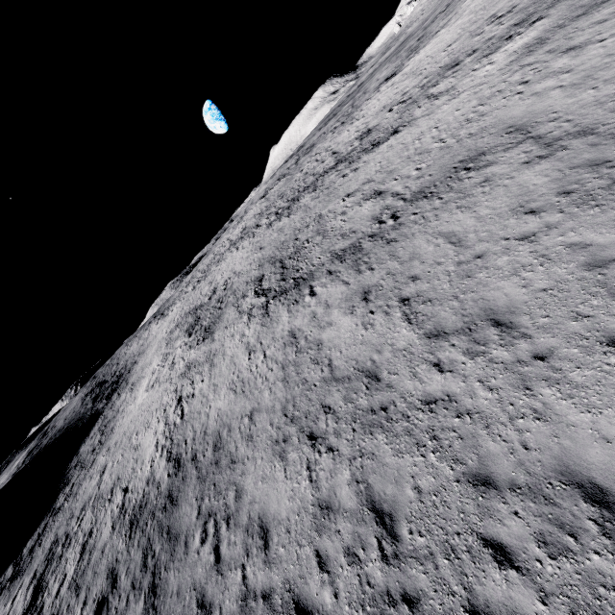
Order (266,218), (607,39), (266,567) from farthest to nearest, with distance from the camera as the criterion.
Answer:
(266,218) > (607,39) > (266,567)

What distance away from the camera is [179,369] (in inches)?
1017

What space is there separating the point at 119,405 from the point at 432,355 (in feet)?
136

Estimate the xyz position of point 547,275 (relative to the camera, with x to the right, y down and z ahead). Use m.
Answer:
(6.35, -0.85, 8.15)

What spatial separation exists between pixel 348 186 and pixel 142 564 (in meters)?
24.4

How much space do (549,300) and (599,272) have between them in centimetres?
116

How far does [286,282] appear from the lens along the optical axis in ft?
67.1

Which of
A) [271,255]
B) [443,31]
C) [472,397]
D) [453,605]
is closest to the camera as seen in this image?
[453,605]

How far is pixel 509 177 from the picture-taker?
11.3 metres

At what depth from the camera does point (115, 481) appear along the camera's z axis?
20.2 meters

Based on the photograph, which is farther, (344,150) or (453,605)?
(344,150)

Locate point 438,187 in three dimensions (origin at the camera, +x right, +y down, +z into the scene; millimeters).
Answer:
(6059, -5526, 14203)

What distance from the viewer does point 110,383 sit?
5622 cm

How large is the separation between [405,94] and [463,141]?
52.8ft

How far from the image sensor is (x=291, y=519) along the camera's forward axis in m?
8.95

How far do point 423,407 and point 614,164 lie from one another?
28.6 feet

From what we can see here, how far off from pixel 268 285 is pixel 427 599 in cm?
1886

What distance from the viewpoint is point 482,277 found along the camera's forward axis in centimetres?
954

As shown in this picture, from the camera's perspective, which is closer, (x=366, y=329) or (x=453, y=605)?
(x=453, y=605)

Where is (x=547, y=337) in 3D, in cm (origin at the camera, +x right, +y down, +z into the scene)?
(565, 71, 725)

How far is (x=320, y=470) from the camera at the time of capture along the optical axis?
30.6 ft

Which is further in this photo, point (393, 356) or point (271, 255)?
point (271, 255)

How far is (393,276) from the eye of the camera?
41.5 ft
